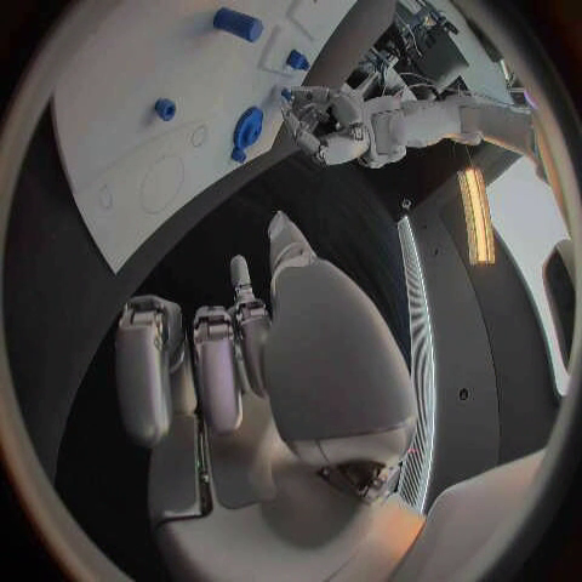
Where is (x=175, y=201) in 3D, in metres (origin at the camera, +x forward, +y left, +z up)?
(0.178, 0.153, 0.096)

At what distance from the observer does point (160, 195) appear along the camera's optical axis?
0.480 ft

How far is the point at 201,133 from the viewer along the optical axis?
14.3 centimetres

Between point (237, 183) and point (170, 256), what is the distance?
0.226 metres

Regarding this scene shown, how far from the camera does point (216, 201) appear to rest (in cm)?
33.1

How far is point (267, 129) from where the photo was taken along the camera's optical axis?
273 millimetres

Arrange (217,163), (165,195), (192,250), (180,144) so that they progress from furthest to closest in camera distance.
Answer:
1. (192,250)
2. (217,163)
3. (165,195)
4. (180,144)

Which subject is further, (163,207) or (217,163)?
(217,163)

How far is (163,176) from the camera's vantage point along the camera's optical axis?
132 mm

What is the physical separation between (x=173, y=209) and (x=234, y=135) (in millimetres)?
125

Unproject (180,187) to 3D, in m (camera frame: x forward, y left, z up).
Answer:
(0.171, 0.141, 0.108)

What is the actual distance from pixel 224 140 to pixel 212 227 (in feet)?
0.539

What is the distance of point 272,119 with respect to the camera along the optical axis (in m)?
0.260

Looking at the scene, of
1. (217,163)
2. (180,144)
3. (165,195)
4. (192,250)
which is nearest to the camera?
(180,144)

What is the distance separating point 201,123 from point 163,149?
5.2 centimetres

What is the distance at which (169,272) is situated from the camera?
244 millimetres

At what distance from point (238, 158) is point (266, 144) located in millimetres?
134

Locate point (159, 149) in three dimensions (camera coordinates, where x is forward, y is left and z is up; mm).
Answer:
(105, 124, 108)

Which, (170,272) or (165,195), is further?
(170,272)

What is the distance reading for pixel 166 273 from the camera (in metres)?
0.240

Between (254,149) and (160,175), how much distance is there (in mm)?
228

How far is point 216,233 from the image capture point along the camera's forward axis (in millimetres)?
325
